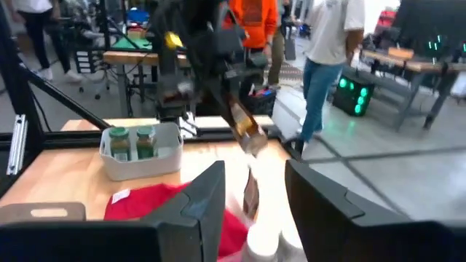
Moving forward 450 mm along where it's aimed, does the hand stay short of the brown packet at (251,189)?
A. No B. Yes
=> A.
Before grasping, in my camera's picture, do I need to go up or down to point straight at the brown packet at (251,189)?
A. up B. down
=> B.
